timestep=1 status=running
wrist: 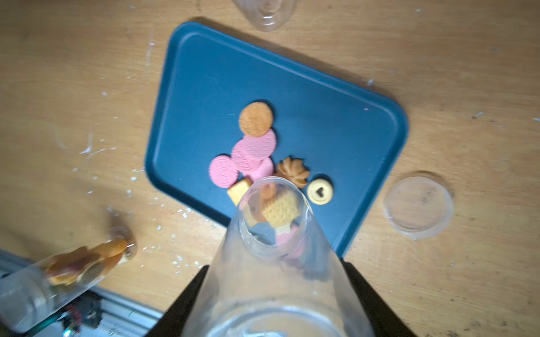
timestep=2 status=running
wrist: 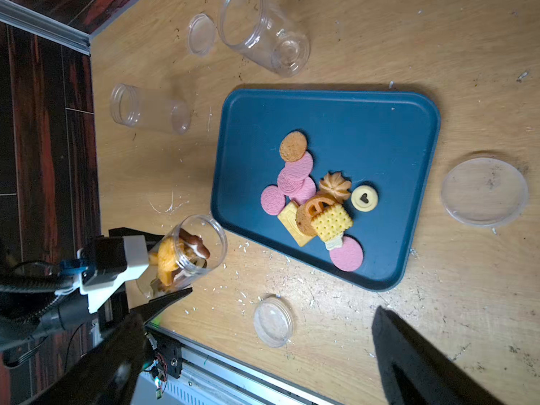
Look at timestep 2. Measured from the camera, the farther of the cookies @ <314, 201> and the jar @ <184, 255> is the cookies.
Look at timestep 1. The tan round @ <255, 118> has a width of 44 millimeters.
